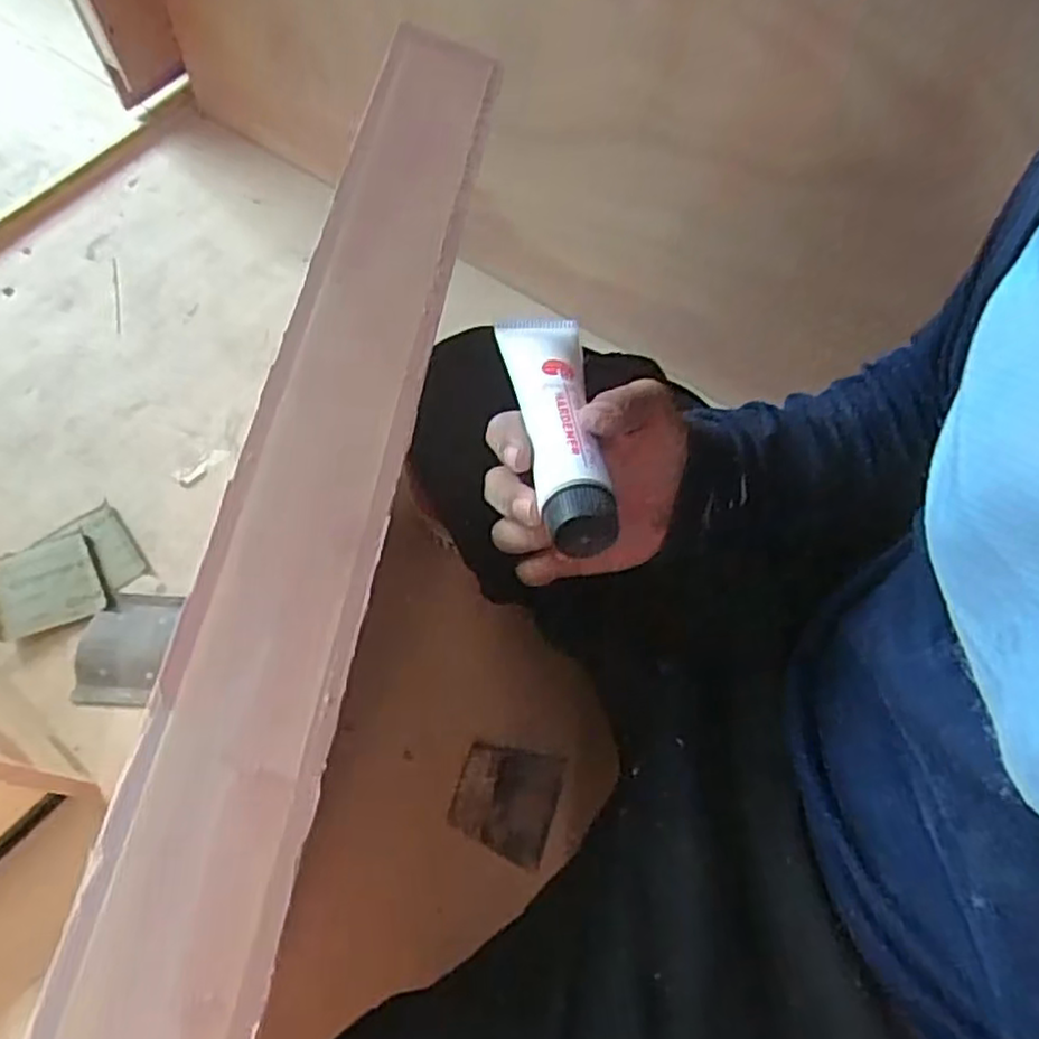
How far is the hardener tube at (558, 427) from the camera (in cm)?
40.2
